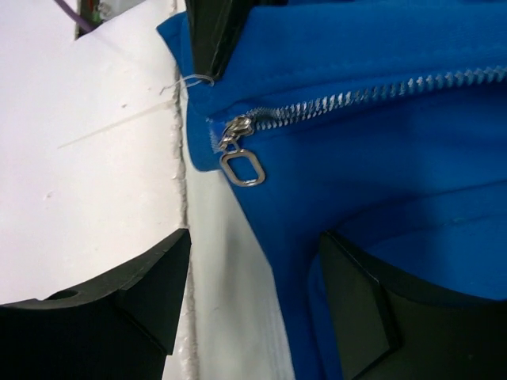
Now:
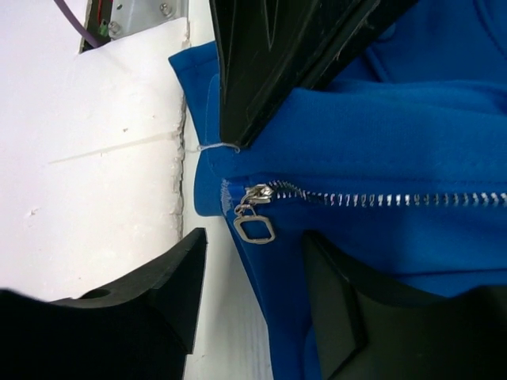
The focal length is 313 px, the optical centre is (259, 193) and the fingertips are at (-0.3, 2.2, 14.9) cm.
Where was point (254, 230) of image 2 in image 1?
[242, 169]
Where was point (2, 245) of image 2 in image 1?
[24, 229]
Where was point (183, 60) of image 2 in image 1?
[170, 27]
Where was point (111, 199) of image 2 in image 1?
[117, 173]
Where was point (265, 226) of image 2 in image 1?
[251, 163]
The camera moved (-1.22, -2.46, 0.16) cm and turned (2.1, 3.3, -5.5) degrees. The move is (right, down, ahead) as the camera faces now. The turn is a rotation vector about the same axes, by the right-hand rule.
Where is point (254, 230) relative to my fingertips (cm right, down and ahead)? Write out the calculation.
In image 1: (242, 169)
Lens distortion: small
Corrected for the turn = (242, 169) rotated by (-2.1, -3.3, 5.5) degrees = (226, 178)
Shift in y = 178 − 230 = -52 px
Pixels from centre = 178 − 193 = -15 px
Depth = (focal length × move down − pixels from centre × move ahead) / shift = (313 × (-2.46) − (-15) × 0.16) / (-52) = (-769.98 − (-2.4)) / (-52) = -767.58 / (-52) = 14.8 cm
Right of the camera = (x − centre x) × depth / focal length = (254 − 259) × 14.8 / 313 = -0.2 cm
Down from the camera = (y − centre y) × depth / focal length = (230 − 193) × 14.8 / 313 = 1.7 cm
From the fingertips = (right, down, depth) − fingertips = (-0.2, 1.7, 14.8) − (-0.3, 2.2, 14.9) = (0.1, -0.5, -0.1) cm
Between the fingers? yes
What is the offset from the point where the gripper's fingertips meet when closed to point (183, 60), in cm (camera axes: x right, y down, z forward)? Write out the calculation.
In image 1: (170, 27)
Lens distortion: small
Corrected for the turn = (170, 27) rotated by (-2.1, -3.3, 5.5) degrees = (168, 30)
Shift in y = 30 − 60 = -30 px
Pixels from centre = 30 − 193 = -163 px
Depth = (focal length × move down − pixels from centre × move ahead) / shift = (313 × (-2.46) − (-163) × 0.16) / (-30) = (-769.98 − (-26.08)) / (-30) = -743.9 / (-30) = 24.8 cm
Right of the camera ≈ -6.1 cm
Down from the camera ≈ -10.7 cm
From the fingertips = (right, down, depth) − fingertips = (-6.1, -10.7, 24.8) − (-0.3, 2.2, 14.9) = (-5.8, -12.9, 9.9) cm
Between the fingers? no
